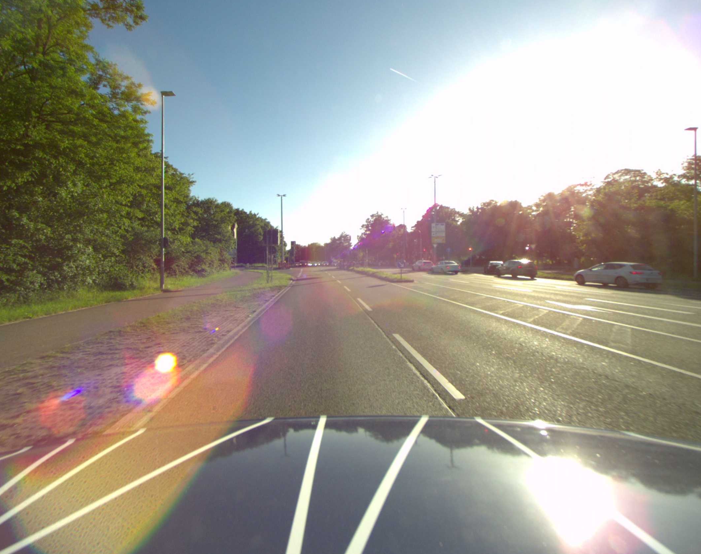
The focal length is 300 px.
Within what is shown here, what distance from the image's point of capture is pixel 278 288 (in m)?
17.7

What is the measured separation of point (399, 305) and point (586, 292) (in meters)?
10.00

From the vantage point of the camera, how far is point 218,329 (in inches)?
298

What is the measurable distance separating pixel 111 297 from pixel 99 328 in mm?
5262

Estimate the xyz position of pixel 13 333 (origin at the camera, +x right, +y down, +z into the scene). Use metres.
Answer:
(-7.84, 1.31, 6.34)

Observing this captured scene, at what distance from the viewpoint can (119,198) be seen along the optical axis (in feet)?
49.9

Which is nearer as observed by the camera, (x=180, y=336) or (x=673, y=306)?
(x=180, y=336)

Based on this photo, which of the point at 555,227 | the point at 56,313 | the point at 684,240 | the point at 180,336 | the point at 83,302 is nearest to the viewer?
the point at 180,336

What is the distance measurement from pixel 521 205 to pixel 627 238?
5212cm

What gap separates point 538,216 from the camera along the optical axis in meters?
76.6

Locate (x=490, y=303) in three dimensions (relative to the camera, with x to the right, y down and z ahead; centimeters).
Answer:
(476, 89, 1096)

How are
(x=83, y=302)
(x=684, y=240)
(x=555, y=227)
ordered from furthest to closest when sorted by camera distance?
(x=555, y=227) → (x=684, y=240) → (x=83, y=302)

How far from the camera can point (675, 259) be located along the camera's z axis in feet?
80.2

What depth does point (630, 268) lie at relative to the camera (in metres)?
17.9

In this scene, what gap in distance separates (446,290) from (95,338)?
13493 millimetres

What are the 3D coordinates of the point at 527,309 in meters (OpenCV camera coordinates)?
(5.23, 0.96, 9.63)

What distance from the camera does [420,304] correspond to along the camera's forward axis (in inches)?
424

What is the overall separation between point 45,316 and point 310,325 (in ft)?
24.6

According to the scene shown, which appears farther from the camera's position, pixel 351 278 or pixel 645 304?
pixel 351 278

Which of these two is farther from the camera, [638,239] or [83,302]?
[638,239]

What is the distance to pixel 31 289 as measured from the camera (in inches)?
339

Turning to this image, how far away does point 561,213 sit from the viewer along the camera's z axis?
74157 millimetres

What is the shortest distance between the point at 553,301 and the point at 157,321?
1314cm
